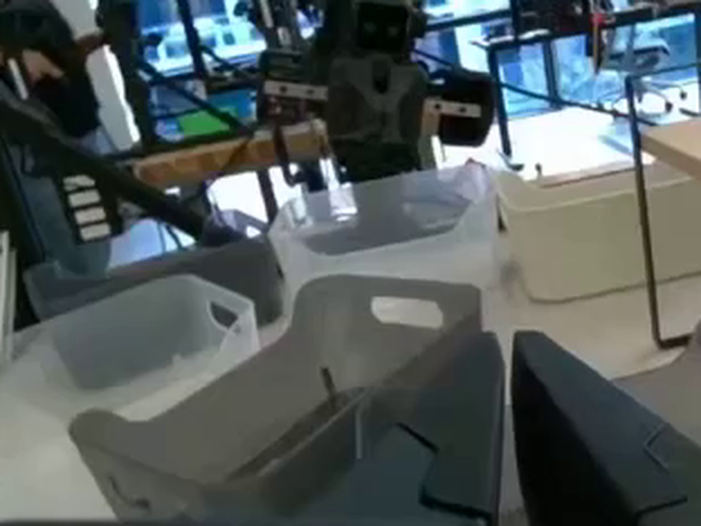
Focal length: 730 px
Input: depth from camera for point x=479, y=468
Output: Point x=479, y=468 sits about 6.6 cm away.
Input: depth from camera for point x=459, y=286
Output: Point x=459, y=286 sits about 43.4 cm away.
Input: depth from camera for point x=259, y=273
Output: Point x=259, y=273 sits about 66.5 cm away.
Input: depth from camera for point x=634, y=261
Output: Point x=634, y=261 sits about 55.0 cm away.
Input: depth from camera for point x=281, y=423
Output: Point x=281, y=423 sits about 47.9 cm away.
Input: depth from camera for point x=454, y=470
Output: Point x=454, y=470 sits about 6.6 cm away.
